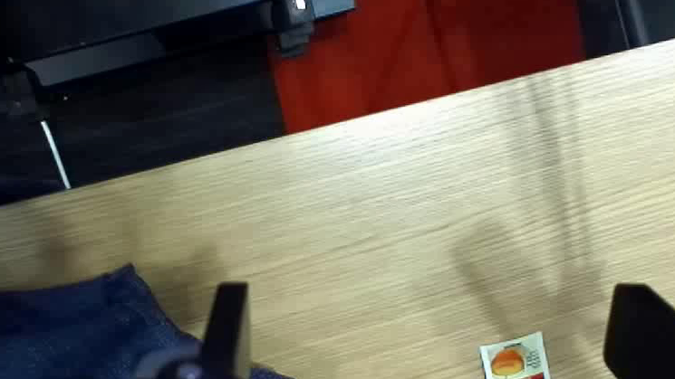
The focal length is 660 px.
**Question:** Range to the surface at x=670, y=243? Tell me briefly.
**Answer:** 23.9 inches from the camera.

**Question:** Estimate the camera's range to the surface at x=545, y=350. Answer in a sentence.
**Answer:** The depth is 23.5 inches.

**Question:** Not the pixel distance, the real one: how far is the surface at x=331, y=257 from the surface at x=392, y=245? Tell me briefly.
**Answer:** 2.1 inches or so.

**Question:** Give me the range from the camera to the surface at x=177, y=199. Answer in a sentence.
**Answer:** The surface at x=177, y=199 sits about 20.7 inches away.

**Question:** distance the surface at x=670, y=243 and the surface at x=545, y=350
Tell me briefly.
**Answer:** About 5.8 inches.

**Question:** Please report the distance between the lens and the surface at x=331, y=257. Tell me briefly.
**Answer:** 21.8 inches or so.

